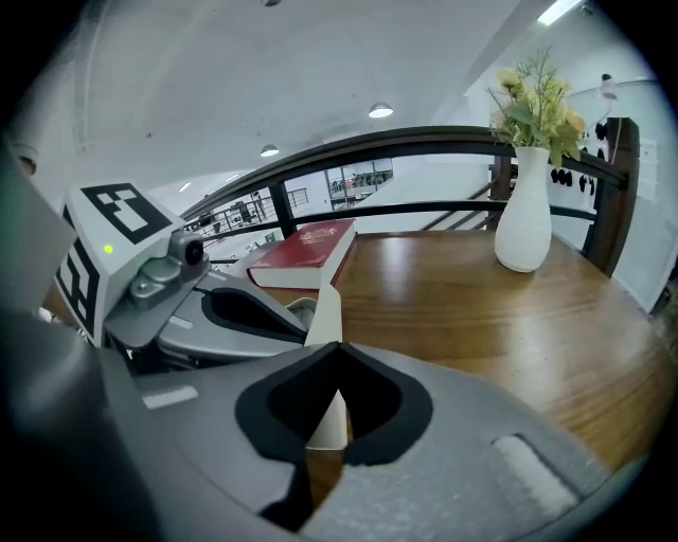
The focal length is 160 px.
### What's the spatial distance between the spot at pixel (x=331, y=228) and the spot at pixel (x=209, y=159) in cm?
516.3 cm

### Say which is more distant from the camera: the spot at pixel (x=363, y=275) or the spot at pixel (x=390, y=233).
the spot at pixel (x=390, y=233)

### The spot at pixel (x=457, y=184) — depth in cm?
147.4 cm

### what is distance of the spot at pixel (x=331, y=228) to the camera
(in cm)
41.0 cm

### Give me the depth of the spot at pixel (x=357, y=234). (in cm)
48.1 cm

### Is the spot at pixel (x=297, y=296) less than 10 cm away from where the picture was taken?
no

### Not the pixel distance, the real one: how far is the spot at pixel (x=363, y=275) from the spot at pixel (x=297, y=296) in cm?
12.2 cm

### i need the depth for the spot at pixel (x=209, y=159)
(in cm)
305.3 cm

